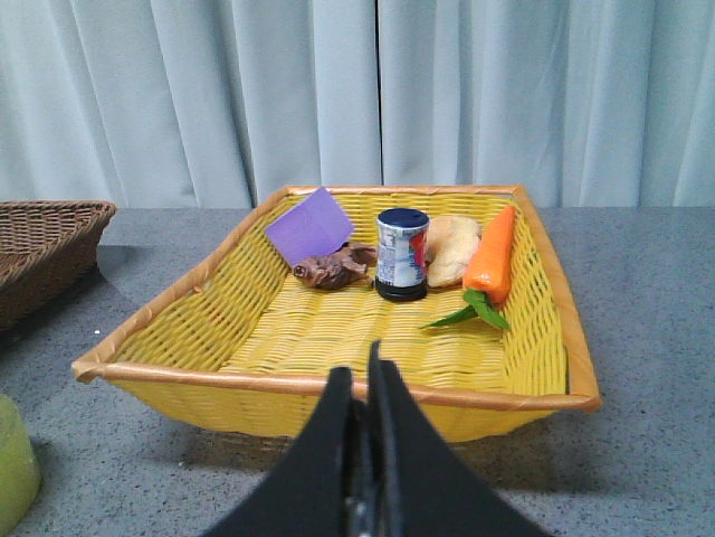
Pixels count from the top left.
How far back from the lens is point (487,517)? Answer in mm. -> 64 millimeters
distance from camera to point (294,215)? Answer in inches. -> 21.6 inches
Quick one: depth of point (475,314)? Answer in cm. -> 46.9 centimeters
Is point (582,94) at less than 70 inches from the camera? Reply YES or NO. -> YES
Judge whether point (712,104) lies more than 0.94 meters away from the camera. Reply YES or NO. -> NO
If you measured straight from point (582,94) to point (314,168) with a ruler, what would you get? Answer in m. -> 0.366 meters
